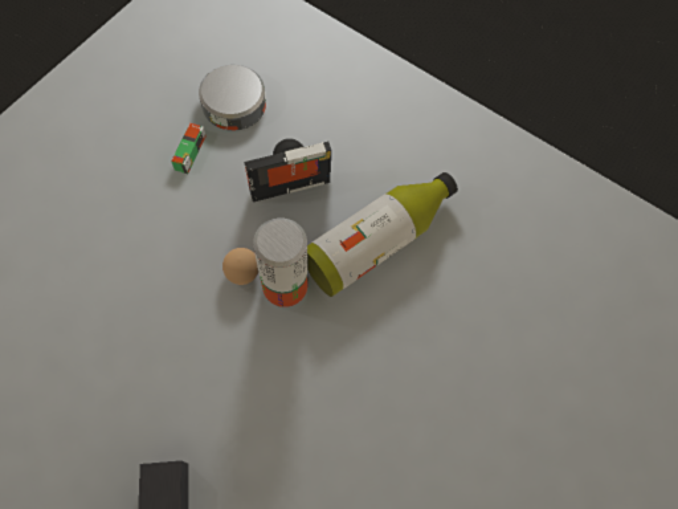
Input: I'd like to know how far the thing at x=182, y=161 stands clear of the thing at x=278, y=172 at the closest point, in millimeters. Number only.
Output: 83
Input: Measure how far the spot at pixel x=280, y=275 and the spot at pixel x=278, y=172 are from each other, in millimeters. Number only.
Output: 157
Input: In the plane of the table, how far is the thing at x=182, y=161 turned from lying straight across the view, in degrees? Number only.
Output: 73
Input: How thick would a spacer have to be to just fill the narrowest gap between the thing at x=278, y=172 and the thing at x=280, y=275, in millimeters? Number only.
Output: 92
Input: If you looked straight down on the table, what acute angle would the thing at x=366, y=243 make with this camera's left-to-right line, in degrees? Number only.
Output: 37
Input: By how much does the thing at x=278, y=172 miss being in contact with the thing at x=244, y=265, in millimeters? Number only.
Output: 73
